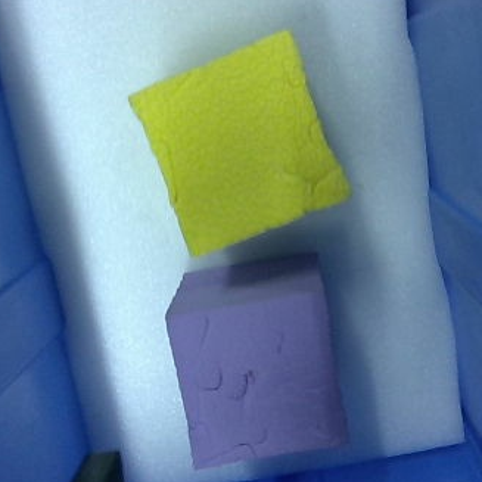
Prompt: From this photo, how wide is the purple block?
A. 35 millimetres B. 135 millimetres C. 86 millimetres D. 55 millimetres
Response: D

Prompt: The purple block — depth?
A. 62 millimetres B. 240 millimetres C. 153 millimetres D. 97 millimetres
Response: B

